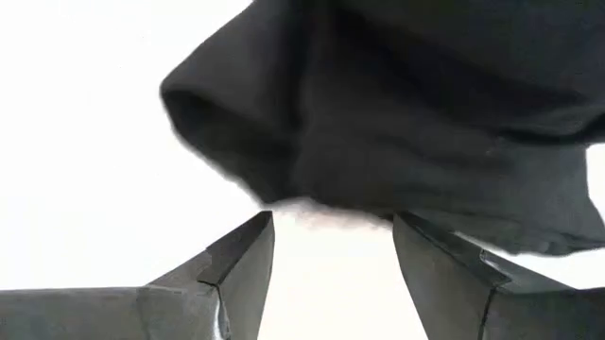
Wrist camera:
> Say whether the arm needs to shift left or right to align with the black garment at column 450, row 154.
Right for the black garment at column 450, row 154.
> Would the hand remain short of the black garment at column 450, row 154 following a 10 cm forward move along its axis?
Nope
